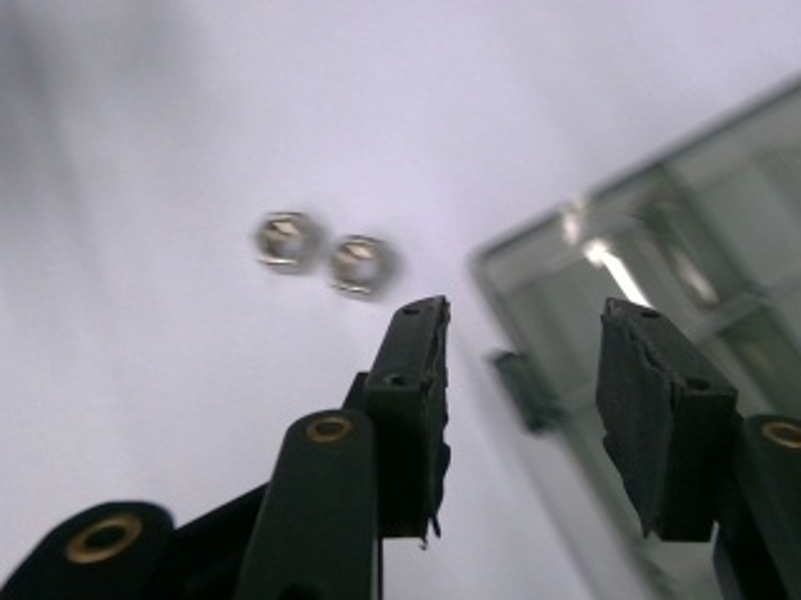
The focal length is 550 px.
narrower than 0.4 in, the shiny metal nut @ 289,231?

no

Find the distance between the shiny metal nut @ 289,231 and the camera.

about 7.9 in

